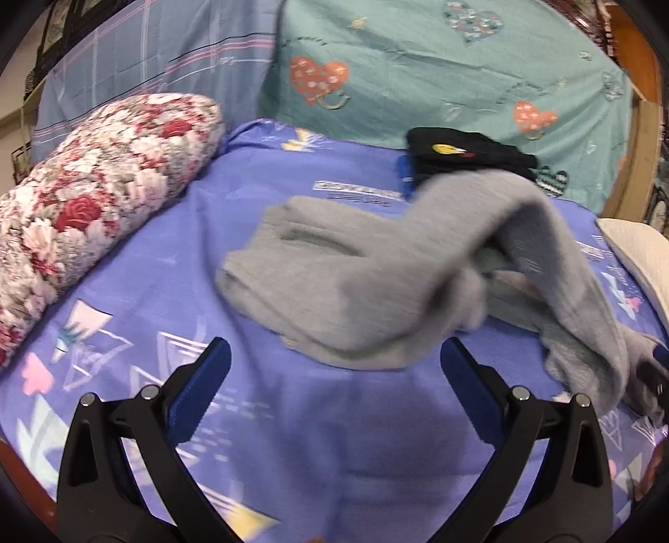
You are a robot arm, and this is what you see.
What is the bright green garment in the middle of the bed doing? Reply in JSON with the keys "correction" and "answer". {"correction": "The garment in the middle of the bed is grey, not bright green.", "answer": "It is bunched up, with part of it raised in an arch above the bed."}
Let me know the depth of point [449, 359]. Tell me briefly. It's 10.5 cm away.
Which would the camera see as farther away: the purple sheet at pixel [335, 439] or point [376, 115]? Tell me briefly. My answer is point [376, 115].
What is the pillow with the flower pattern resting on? It is resting on the bed's printed sheet.
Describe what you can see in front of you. A bed is covered with a bluish-purple printed sheet, with a crumpled grey garment in the middle and a black folded cloth item behind it. A floral pillow lies on the left, and light blue and teal fabrics hang at the back. Dark gripper fingers reach in from the bottom of the view.
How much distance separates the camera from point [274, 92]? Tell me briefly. I'd estimate 55.4 cm.
